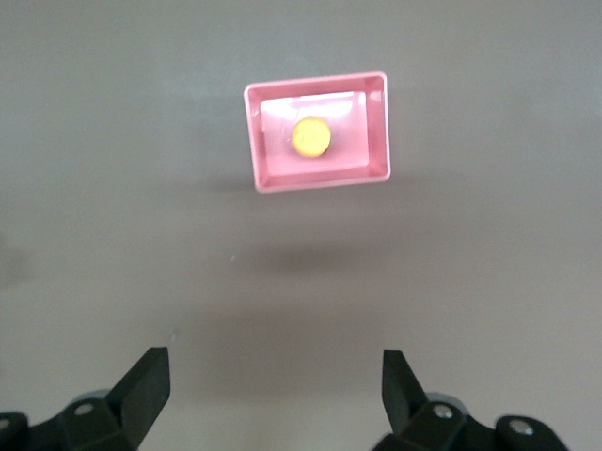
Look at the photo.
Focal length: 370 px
Q1. Estimate the button's real width, not how big it looks in the image. (in inches)
A1. Roughly 1.5 inches.

Q2. Next: the tray or the button, which is closer to the camera?
A2. The button is nearer the lens.

Q3. What distance separates the button near x=308, y=137 from the tray near x=371, y=132? (in inches)
A3. Close to 4.1 inches.

